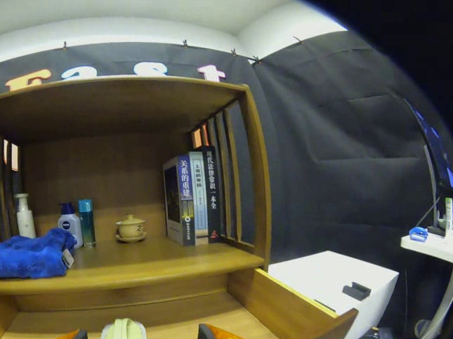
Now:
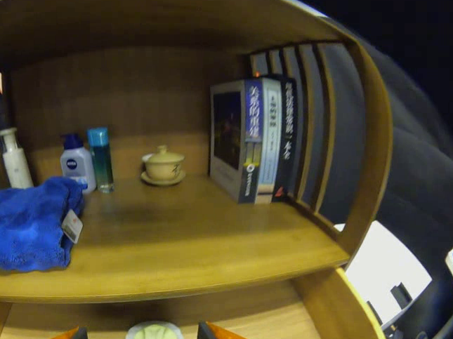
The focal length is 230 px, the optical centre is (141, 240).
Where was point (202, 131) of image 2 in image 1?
[159, 201]
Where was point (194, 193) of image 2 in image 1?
[152, 243]
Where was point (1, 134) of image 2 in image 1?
[17, 197]
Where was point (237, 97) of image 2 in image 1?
[175, 170]
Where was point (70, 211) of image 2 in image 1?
[66, 250]
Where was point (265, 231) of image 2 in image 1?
[197, 255]
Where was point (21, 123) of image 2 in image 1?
[30, 193]
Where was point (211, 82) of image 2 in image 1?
[162, 161]
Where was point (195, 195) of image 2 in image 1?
[153, 244]
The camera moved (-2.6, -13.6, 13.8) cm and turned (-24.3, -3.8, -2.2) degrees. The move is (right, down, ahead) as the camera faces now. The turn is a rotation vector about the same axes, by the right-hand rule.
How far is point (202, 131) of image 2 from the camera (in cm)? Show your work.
In image 1: (159, 201)
Lens distortion: too large to triangulate
Estimated depth ~ 44.7 cm
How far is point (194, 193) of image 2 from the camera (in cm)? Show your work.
In image 1: (152, 243)
Lens distortion: too large to triangulate
Estimated depth ~ 42.0 cm
